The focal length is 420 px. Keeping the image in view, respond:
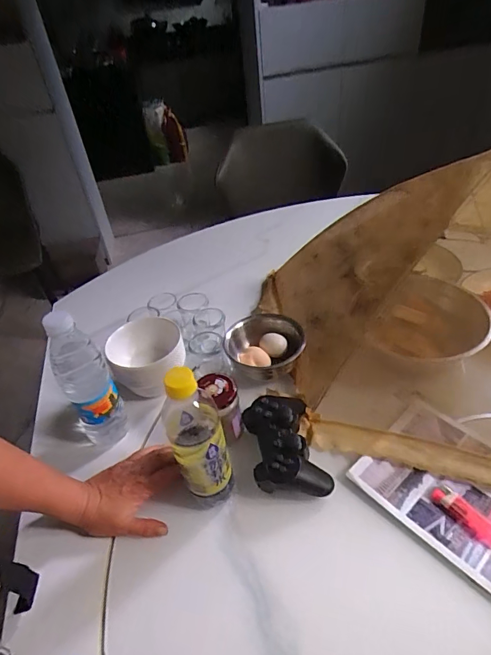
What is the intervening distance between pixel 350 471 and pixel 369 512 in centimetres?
5.1

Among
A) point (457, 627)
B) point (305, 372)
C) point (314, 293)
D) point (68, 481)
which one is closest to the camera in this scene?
point (457, 627)

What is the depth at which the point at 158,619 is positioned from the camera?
436 millimetres

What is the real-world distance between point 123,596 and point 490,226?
963 mm

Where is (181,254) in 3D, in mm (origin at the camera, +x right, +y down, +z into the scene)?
(-195, -224, 1283)

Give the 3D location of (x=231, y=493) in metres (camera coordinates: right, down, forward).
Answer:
(-0.017, 0.209, 0.527)

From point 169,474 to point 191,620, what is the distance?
0.535 ft

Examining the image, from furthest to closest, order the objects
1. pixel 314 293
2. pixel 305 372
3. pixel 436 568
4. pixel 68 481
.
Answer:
1. pixel 314 293
2. pixel 305 372
3. pixel 68 481
4. pixel 436 568

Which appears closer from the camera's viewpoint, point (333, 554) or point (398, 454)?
point (333, 554)

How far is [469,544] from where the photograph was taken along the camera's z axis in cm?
46.0

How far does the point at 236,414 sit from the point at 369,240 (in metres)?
0.35

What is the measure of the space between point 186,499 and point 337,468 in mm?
199

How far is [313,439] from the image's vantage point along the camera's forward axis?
1.885 ft

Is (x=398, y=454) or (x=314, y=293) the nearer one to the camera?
(x=398, y=454)

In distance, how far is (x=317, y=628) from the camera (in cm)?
42.0

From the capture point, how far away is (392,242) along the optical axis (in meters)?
0.66

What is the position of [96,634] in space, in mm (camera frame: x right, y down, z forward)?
(-151, 311, 425)

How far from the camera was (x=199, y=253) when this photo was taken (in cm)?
124.4

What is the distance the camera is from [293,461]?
50.8 centimetres

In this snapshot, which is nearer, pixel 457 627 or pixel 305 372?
pixel 457 627

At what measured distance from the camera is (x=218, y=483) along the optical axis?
19.38 inches

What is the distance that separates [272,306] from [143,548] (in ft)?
1.51

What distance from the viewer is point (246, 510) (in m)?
0.51
